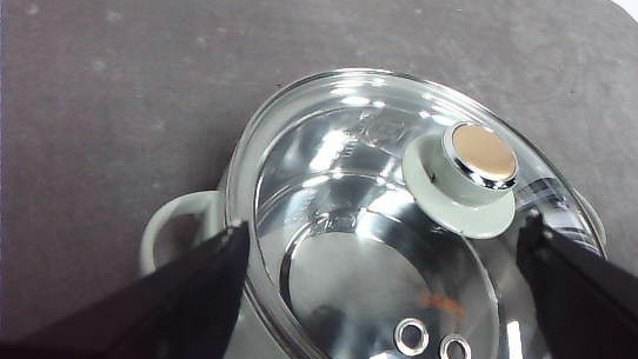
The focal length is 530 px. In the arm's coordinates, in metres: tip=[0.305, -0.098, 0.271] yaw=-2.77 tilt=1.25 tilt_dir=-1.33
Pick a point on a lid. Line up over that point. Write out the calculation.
Lid: at (385, 192)
Spot straight below the gripper: below the image
Offset right in the image ≈ 0.070 m
Offset up in the image ≈ 0.192 m
Image right, in the arm's axes = (cos(yaw), sin(yaw)) = (cos(-2.77), sin(-2.77)) = (-0.932, -0.363)
Image up, in the arm's axes = (-sin(yaw), cos(yaw)) = (0.363, -0.932)
Move = offset right × image right + offset up × image up = 0.070 × (-0.932, -0.363) + 0.192 × (0.363, -0.932) = (0.004, -0.204) m
Target = tip + move = (0.305, -0.098) + (0.004, -0.204) = (0.309, -0.302) m
Length of the move = √(0.004² + (-0.204)²) = 0.204 m
Lined up before the move (within 0.02 m)? 0.204 ≥ 0.02, so no
